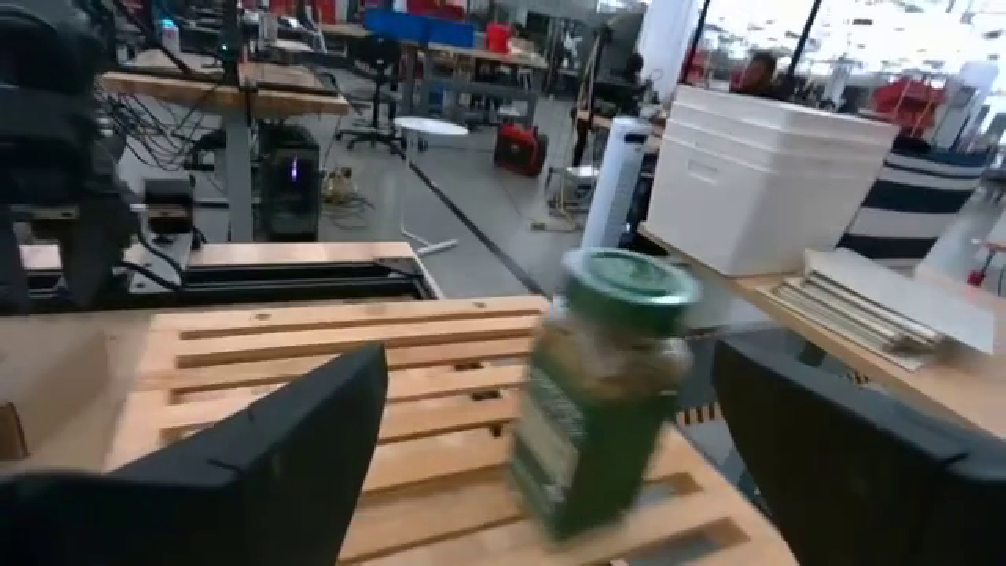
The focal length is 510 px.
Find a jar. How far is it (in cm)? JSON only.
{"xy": [605, 392], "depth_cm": 16.9}
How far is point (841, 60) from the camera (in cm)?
326.4
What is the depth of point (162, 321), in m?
0.285
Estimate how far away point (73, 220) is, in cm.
36.4
